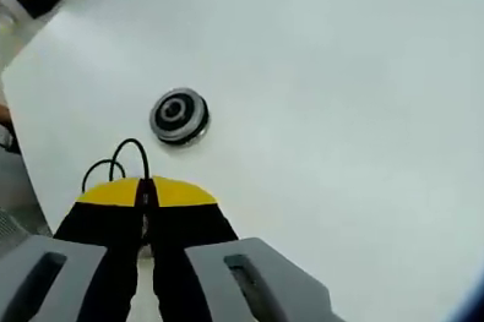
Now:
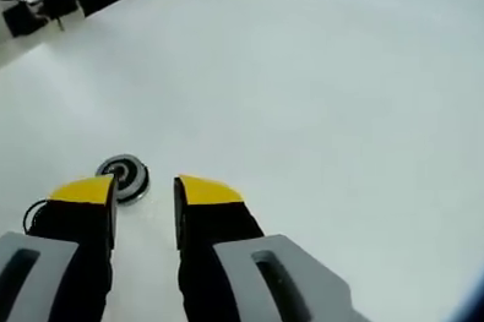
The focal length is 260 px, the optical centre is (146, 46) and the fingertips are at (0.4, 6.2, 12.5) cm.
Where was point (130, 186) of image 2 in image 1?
[188, 124]
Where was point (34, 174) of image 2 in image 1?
[83, 141]
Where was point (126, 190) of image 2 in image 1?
[184, 129]
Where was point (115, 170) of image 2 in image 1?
[170, 109]
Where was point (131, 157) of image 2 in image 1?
[186, 90]
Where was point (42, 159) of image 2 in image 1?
[87, 123]
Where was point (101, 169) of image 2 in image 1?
[153, 113]
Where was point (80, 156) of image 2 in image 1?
[125, 109]
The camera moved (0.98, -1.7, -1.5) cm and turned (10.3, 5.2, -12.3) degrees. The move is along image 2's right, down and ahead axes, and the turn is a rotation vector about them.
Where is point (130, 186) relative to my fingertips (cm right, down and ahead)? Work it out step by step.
In image 1: (188, 124)
Lens distortion: too large to triangulate
Estimated depth ~ 17.1 cm
Right of the camera ~ -1.2 cm
Down from the camera ~ 10.3 cm
From the fingertips = (right, down, depth) - fingertips = (-1.2, 10.3, 17.1) - (0.4, 6.2, 12.5) = (-1.6, 4.1, 4.6) cm
Between the fingers? no
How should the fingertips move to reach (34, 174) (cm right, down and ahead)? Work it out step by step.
In image 1: (83, 141)
Lens distortion: too large to triangulate
Estimated depth ~ 22.6 cm
Right of the camera ~ -11.5 cm
Down from the camera ~ 13.1 cm
From the fingertips = (right, down, depth) - fingertips = (-11.5, 13.1, 22.6) - (0.4, 6.2, 12.5) = (-11.9, 6.9, 10.1) cm
Between the fingers? no
